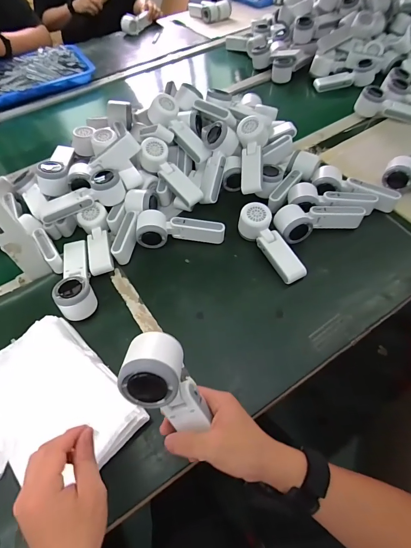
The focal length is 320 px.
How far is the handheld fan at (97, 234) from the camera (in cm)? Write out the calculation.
Opposite edges: (90, 206), (107, 273)
Physical span ≈ 13.2 cm
Span in the image = √((107 − 90)² + (273 − 206)²) = 69 px
Depth = focal length × physical span / span in the image = 320 × 13.2 / 69 = 61.2 cm
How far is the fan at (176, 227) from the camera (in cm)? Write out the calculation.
Opposite edges: (136, 229), (225, 229)
Physical span ≈ 17.3 cm
Span in the image = 225 − 136 = 89 px
Depth = focal length × physical span / span in the image = 320 × 17.3 / 89 = 62.2 cm
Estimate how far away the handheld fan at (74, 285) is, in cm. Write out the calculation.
Opposite edges: (64, 245), (79, 321)
Physical span ≈ 13.7 cm
Span in the image = √((79 − 64)² + (321 − 245)²) = 77 px
Depth = focal length × physical span / span in the image = 320 × 13.7 / 77 = 56.9 cm
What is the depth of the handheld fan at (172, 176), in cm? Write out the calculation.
Opposite edges: (141, 142), (199, 200)
Physical span ≈ 17.0 cm
Span in the image = √((199 − 141)² + (200 − 142)²) = 82 px
Depth = focal length × physical span / span in the image = 320 × 17.0 / 82 = 66.3 cm
